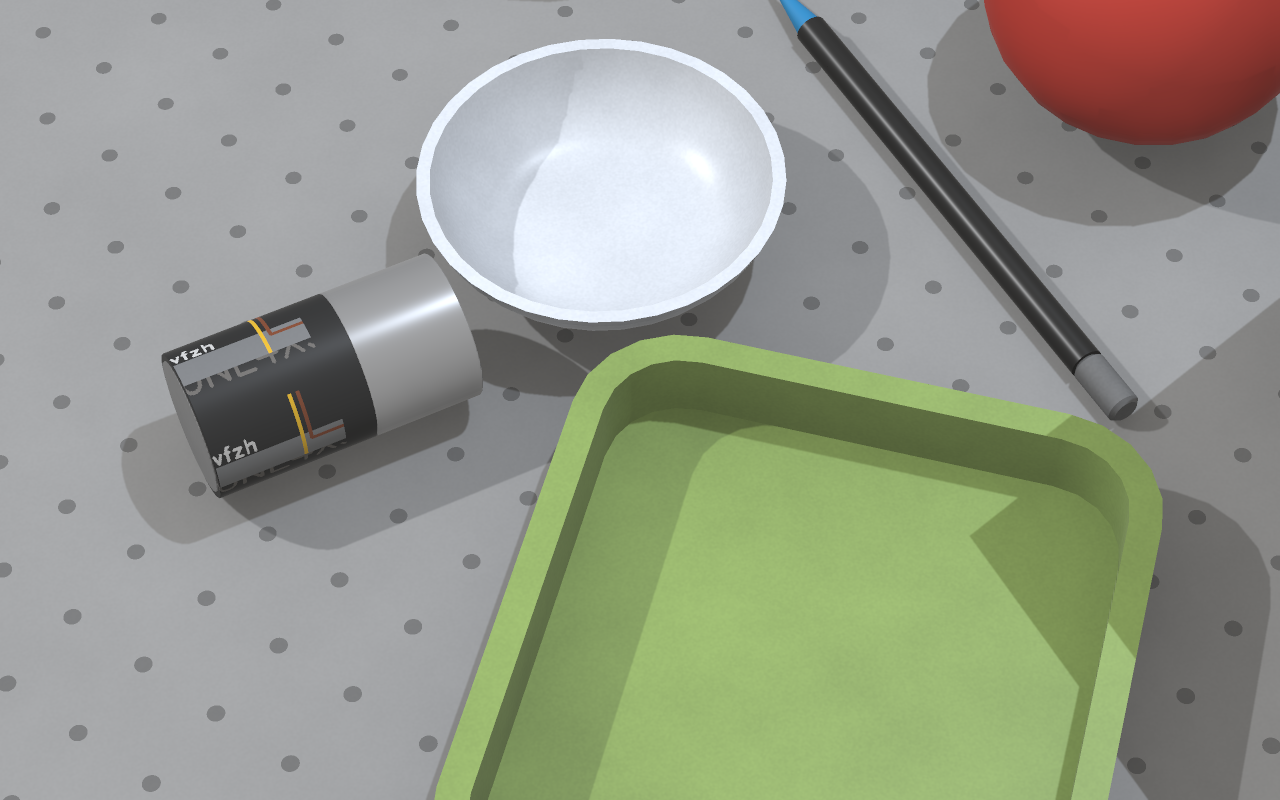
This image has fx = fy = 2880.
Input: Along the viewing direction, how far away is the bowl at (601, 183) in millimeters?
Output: approximately 665mm
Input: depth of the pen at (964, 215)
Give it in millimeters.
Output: approximately 654mm
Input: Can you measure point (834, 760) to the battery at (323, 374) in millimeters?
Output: approximately 133mm
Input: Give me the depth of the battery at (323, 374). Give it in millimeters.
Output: approximately 601mm
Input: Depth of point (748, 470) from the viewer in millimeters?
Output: approximately 619mm
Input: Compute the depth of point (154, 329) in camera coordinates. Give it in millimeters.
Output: approximately 646mm
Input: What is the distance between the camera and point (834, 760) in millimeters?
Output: approximately 577mm
